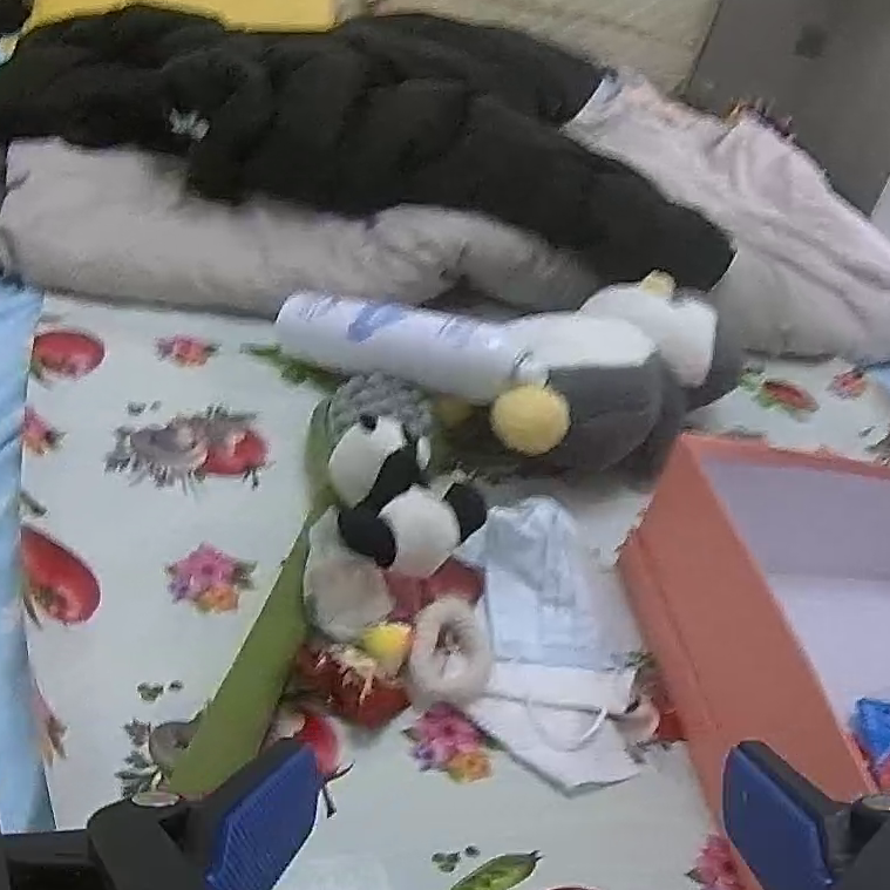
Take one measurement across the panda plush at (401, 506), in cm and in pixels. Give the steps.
True size ≈ 10.1 cm
Edge pixels: (337, 440), (450, 556)
Apparent size = √((450 − 337)² + (556 − 440)²) = 162 px
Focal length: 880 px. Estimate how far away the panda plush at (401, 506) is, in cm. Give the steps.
Distance = focal length × true size / apparent size = 880 × 10.1 / 162 = 54.9 cm
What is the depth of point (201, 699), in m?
0.456
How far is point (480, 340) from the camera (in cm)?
62.1
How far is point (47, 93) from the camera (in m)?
0.794
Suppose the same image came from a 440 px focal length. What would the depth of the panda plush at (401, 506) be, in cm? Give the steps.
Distance = focal length × true size / apparent size = 440 × 10.1 / 162 = 27.4 cm
